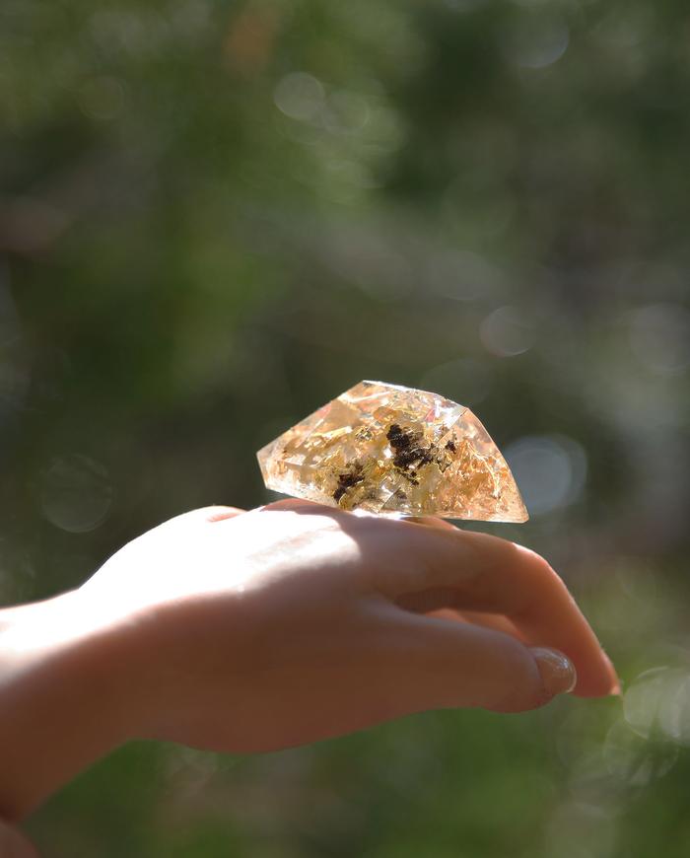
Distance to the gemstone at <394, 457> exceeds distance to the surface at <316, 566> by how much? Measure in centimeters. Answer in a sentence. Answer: My estimate is 4.6 cm.
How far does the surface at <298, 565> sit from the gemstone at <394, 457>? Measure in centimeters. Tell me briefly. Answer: Approximately 5.7 cm.
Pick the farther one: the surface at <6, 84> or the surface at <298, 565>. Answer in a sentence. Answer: It's the surface at <6, 84>.
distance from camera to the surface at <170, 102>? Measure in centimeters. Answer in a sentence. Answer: That's 41.7 cm.
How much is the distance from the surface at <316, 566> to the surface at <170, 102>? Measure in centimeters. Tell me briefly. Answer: roughly 20.1 cm
